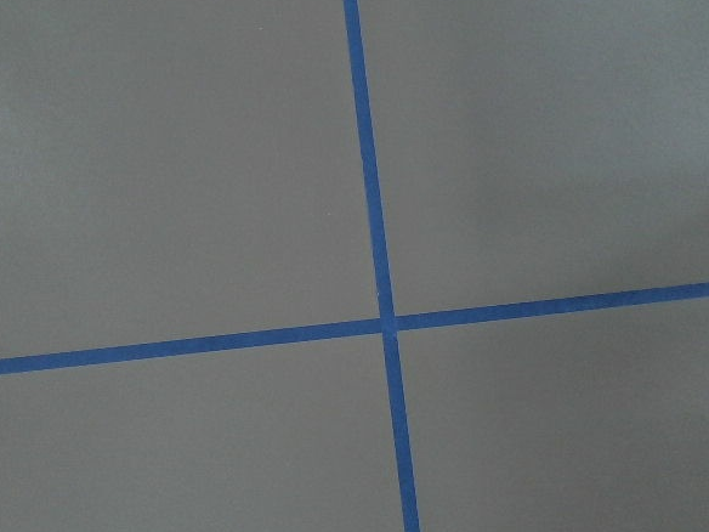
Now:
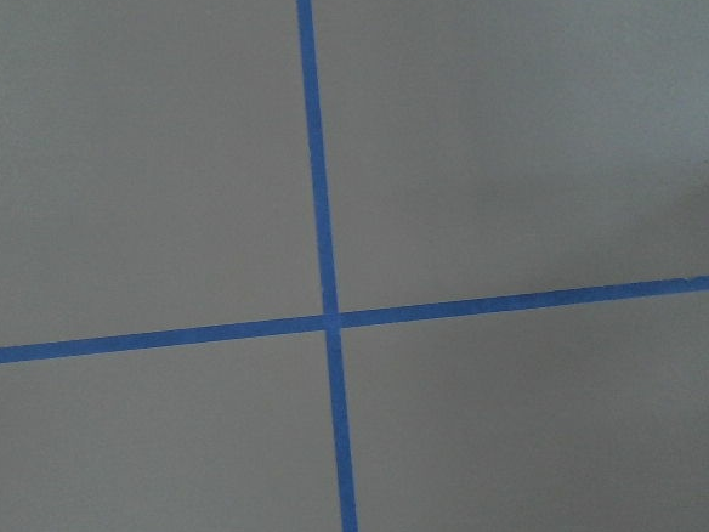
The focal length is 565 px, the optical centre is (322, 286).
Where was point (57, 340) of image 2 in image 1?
[124, 345]
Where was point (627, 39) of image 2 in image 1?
[667, 50]
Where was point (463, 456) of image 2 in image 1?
[517, 453]
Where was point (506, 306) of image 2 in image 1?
[557, 309]
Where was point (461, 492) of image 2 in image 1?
[516, 489]
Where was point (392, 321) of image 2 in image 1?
[447, 324]
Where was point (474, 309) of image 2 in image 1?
[525, 311]
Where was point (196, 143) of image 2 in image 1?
[255, 154]
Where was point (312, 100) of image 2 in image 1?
[366, 111]
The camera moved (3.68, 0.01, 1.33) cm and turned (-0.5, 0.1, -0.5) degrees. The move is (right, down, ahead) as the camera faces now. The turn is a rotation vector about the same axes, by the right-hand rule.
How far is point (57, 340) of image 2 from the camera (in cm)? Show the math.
In image 1: (124, 345)
Lens distortion: small
Corrected for the turn = (124, 345) rotated by (0.5, -0.1, 0.5) degrees = (123, 338)
Parallax in x = 123 - 57 = 66 px
Pixels from centre = 123 - 322 = -199 px
Depth = (focal length × move right - pixels from centre × move ahead) / parallax = (565 × 3.68 - (-199) × 1.33) / 66 = (2079.2 - (-264.67)) / 66 = 2343.87 / 66 = 35.5 cm
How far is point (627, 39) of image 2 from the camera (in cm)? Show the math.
In image 1: (667, 50)
Lens distortion: small
Corrected for the turn = (667, 50) rotated by (0.5, -0.1, 0.5) degrees = (669, 47)
Parallax in x = 669 - 627 = 42 px
Pixels from centre = 669 - 322 = 347 px
Depth = (focal length × move right - pixels from centre × move ahead) / parallax = (565 × 3.68 - 347 × 1.33) / 42 = (2079.2 - 461.51) / 42 = 1617.69 / 42 = 38.5 cm
